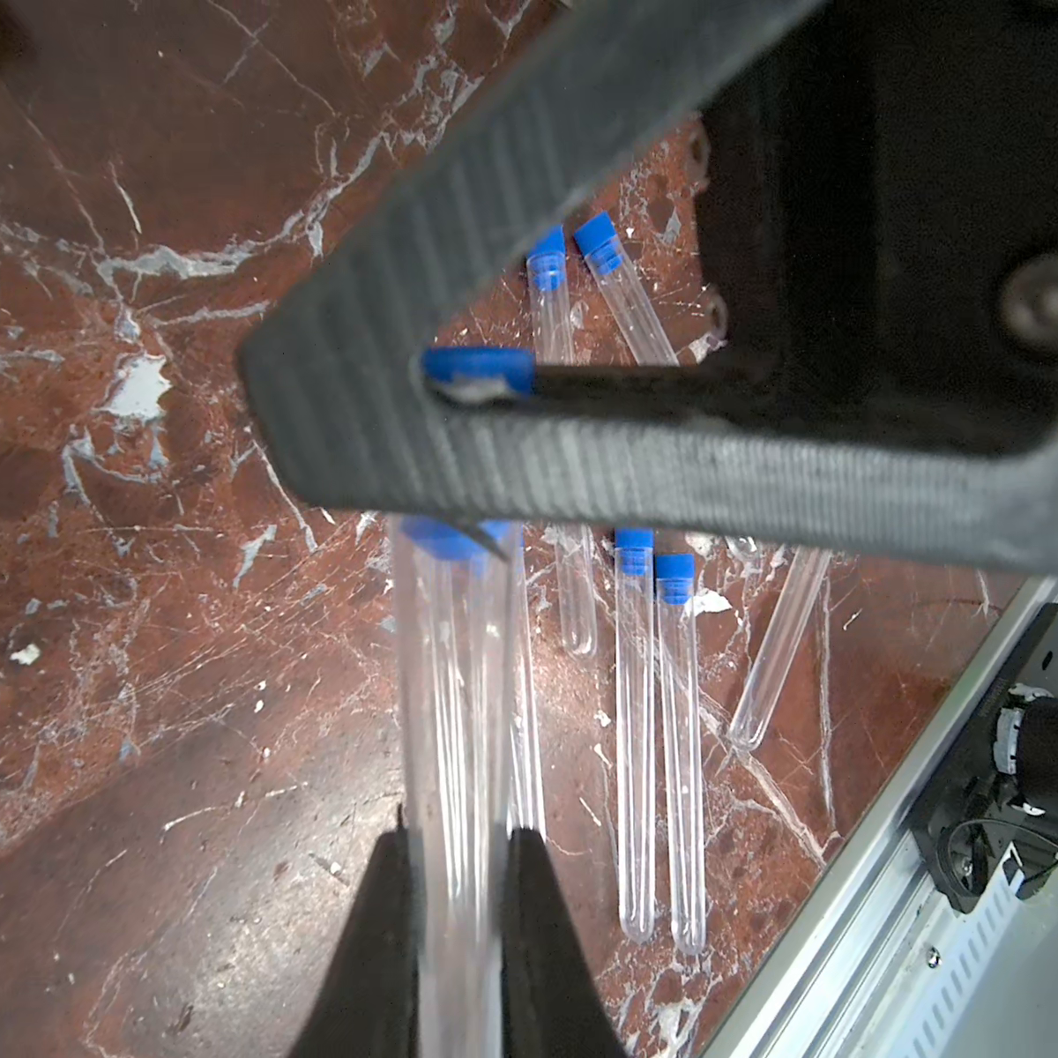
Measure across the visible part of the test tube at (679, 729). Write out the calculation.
Real size ≈ 16.5 cm
Opposite edges: (674, 554), (687, 954)
Size in pixels = √((687 − 674)² + (954 − 554)²) = 400 px
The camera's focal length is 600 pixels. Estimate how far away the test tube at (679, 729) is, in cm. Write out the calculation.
Distance from the camera = focal length × real size ÷ size in pixels = 600 × 16.5 ÷ 400 = 24.8 cm
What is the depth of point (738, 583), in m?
0.285
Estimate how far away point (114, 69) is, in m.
0.181
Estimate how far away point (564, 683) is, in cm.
24.2
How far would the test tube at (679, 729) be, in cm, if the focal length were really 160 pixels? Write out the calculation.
Distance from the camera = focal length × real size ÷ size in pixels = 160 × 16.5 ÷ 400 = 6.6 cm
